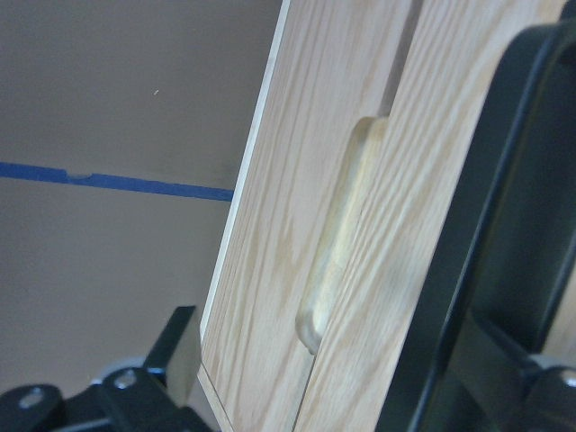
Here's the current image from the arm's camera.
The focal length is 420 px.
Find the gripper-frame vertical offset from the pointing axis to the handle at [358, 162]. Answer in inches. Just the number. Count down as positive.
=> -2.1
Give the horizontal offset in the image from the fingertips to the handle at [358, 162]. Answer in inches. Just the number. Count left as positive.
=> -0.7
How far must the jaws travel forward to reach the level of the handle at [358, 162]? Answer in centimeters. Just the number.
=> 6.6
